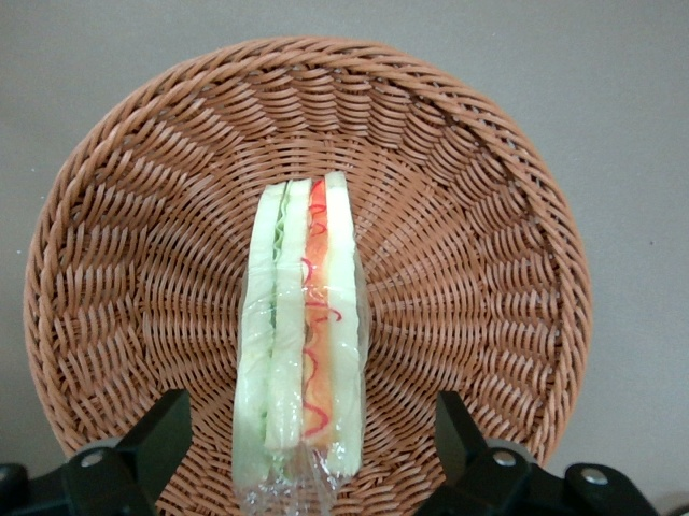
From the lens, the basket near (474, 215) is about 24.6cm away.
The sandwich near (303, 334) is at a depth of 16.2cm.
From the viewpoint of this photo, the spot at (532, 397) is 22.9cm away.
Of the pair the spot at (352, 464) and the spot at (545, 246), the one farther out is the spot at (545, 246).
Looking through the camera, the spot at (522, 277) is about 23.2cm away.
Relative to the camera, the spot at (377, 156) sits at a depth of 24.7cm.
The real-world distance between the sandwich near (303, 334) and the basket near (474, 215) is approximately 13.6cm.
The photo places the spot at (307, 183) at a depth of 21.5cm.
